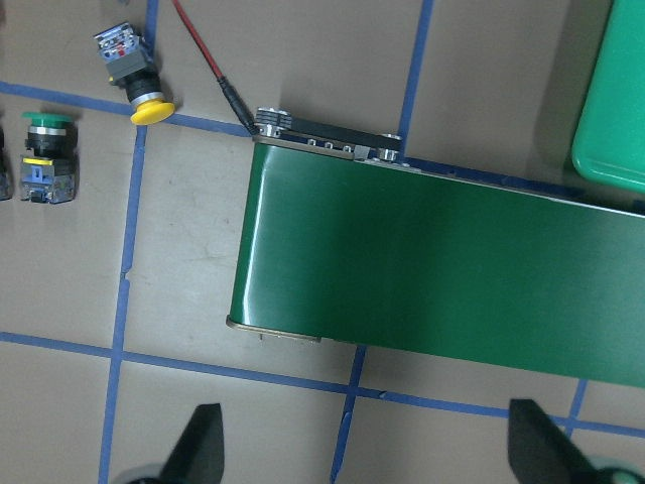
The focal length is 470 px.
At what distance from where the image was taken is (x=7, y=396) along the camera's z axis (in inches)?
18.55

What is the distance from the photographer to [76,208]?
17.36 inches

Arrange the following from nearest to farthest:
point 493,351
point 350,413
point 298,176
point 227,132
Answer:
point 298,176 < point 493,351 < point 227,132 < point 350,413

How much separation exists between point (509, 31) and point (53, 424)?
0.59 metres

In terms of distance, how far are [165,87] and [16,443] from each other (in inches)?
15.52

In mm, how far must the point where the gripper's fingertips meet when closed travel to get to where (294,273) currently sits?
230

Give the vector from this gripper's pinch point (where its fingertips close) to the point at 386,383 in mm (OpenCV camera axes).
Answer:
(51, 88, 326)

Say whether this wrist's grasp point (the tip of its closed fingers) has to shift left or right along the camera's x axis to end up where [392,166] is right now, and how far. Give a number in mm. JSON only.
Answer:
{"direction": "right", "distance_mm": 41}

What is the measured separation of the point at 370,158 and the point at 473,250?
120mm

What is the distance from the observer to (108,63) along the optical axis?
39.1 centimetres

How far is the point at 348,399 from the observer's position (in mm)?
487

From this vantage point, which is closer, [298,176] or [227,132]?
[298,176]

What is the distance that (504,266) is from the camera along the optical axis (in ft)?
1.29

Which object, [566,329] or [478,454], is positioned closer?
[566,329]

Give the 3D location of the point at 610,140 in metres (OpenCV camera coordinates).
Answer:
(0.272, -0.098, 0.445)

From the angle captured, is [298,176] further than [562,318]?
No

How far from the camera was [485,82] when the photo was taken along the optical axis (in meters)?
0.43

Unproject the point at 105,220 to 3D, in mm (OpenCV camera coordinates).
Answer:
(-209, -22, 444)

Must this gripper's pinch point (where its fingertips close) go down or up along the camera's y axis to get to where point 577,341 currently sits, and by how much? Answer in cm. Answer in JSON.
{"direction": "down", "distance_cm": 2.9}

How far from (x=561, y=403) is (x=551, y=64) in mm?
347

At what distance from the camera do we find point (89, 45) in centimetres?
41.6

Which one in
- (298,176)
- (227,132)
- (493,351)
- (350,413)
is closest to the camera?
(298,176)

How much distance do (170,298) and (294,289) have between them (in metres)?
0.15

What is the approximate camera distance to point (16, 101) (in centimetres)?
42.2

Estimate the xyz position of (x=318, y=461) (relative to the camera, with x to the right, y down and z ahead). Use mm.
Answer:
(-7, 232, 499)

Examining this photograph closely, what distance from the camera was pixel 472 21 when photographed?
1.385ft

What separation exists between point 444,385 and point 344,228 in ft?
0.73
